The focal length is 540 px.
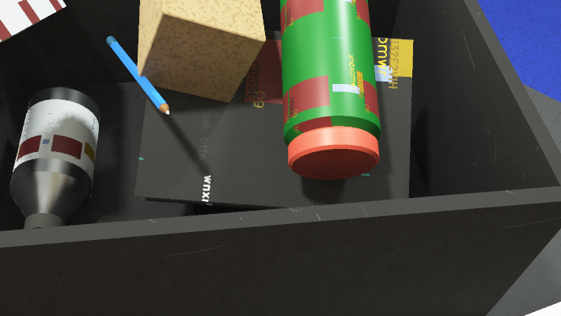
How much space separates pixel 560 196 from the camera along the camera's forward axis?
0.28m

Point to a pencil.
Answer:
(140, 79)

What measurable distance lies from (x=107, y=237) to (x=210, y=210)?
0.20 meters

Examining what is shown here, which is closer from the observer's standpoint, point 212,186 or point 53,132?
point 212,186

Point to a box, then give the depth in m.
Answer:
[199, 31], 0.337 m

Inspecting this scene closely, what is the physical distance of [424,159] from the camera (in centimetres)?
48.9

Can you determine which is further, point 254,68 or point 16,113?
point 16,113

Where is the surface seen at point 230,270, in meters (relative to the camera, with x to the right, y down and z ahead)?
(-0.028, 0.064, 0.303)

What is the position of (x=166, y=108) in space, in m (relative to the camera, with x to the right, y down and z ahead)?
(-0.070, -0.030, 0.327)

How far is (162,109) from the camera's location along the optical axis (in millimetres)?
327

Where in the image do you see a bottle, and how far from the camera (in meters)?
[55,157], 0.426 meters

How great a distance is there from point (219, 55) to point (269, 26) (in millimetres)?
190

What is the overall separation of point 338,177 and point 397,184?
46 mm

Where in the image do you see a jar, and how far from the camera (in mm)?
(328, 75), 339 mm

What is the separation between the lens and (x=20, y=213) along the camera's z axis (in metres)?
0.46

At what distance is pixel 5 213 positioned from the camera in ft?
1.52

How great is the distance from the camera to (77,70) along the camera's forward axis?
21.56 inches

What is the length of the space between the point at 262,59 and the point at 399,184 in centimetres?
13.7

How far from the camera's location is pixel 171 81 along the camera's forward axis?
0.37 metres

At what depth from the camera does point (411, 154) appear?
515 mm
